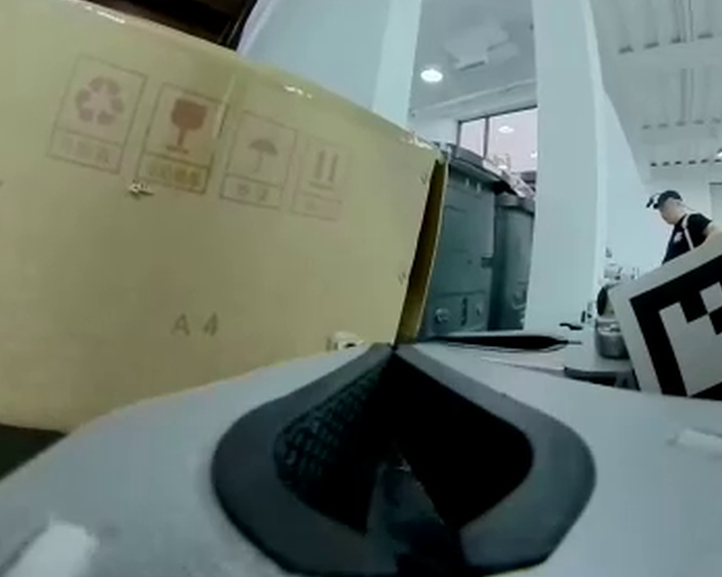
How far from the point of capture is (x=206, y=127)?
18.8 centimetres

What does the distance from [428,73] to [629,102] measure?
12.479ft

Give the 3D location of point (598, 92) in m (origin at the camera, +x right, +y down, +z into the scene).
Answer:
(0.933, -0.706, 0.856)

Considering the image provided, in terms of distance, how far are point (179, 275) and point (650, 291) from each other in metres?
0.27

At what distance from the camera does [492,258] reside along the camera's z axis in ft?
3.49

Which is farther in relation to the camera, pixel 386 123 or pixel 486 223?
pixel 486 223

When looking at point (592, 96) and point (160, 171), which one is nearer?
point (160, 171)

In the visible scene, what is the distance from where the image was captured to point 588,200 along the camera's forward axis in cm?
90.5

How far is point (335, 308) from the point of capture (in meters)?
0.32

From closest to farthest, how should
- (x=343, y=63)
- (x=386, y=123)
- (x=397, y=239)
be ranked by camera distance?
1. (x=386, y=123)
2. (x=397, y=239)
3. (x=343, y=63)

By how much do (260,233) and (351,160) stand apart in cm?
10.7

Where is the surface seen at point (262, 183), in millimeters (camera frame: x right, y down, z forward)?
(-78, -78, 228)

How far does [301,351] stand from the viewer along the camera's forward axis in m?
0.31

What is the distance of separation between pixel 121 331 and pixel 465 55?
6113 millimetres

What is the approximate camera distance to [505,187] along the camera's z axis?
3.324 ft

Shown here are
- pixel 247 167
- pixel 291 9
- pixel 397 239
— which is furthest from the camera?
pixel 291 9

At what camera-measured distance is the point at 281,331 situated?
28.7cm

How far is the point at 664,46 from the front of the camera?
134.0 cm

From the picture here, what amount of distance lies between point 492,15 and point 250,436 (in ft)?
18.01

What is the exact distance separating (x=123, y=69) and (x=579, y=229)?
47.96 inches

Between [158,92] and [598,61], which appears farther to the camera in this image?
[598,61]

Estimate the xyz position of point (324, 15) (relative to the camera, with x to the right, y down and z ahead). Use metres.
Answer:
(-0.130, -0.809, 0.713)

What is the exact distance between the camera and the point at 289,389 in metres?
0.08
